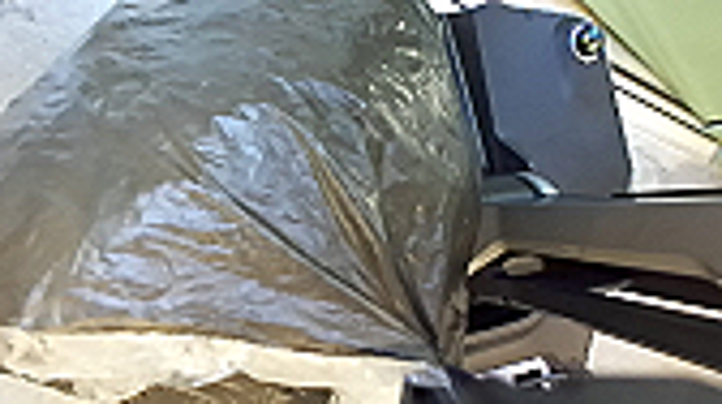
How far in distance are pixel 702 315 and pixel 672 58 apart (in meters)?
1.263

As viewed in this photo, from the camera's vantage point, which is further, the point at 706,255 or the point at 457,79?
the point at 457,79

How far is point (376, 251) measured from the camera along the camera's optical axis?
13.5cm

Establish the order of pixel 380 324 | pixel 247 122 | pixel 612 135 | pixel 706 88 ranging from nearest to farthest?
1. pixel 380 324
2. pixel 247 122
3. pixel 612 135
4. pixel 706 88

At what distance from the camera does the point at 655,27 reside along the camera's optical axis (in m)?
1.068

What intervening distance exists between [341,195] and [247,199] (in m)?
0.033

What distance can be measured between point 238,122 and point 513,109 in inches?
18.34

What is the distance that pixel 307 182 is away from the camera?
14.0 centimetres

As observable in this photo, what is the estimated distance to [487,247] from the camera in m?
0.277

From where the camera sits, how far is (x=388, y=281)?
0.433 feet

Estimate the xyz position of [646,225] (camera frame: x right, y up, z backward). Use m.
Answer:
(0.144, -0.012, -0.197)

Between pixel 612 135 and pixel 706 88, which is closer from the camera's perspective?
pixel 612 135

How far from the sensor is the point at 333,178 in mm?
142

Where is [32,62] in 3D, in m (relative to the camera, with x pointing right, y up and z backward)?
(-0.506, 0.216, -0.599)

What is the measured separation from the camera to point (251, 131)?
0.146 metres

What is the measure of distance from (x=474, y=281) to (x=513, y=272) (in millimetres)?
36

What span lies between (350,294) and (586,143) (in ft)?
1.808

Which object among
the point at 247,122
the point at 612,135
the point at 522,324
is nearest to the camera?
the point at 247,122

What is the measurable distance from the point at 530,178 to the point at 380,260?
0.349 metres

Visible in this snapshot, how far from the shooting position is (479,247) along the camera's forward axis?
0.289 meters

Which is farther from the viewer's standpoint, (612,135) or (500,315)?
(612,135)

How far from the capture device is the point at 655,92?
1.069 meters

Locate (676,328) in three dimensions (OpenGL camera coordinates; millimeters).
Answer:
(142, -57, -175)
